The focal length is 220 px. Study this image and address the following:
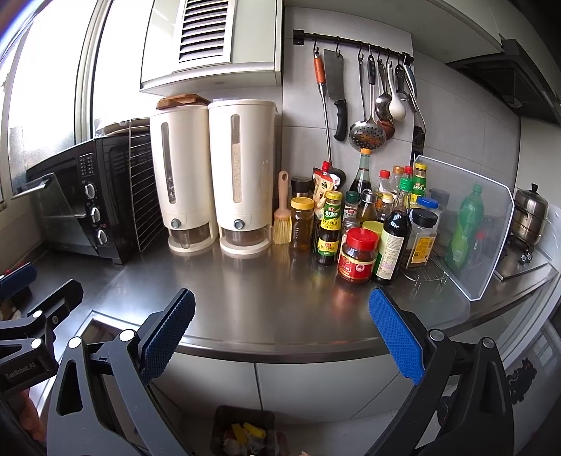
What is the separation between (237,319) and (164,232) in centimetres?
47.0

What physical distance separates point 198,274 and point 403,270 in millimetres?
494

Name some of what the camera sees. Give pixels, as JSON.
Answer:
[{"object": "clear splash guard", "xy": [470, 232]}, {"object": "wall rail", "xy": [363, 45]}]

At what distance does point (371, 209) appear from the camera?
54.3cm

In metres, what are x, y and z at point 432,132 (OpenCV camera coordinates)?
(0.648, -0.418, 0.677)

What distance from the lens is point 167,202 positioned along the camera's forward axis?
502mm

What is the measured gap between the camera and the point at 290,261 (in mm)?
553

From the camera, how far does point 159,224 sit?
66.4 cm

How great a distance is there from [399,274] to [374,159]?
14.49 inches

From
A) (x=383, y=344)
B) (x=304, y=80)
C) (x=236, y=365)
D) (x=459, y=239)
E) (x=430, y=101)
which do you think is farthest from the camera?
(x=430, y=101)

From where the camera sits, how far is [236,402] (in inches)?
19.96

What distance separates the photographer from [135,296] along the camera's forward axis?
15.35 inches

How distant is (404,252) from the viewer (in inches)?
17.06

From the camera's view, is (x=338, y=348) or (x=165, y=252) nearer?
(x=338, y=348)

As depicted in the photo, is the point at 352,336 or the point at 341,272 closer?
the point at 352,336

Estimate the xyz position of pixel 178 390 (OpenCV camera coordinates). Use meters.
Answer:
(-0.329, 0.519, 0.499)

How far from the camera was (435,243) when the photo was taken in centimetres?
55.3

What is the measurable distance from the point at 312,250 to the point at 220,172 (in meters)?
0.322
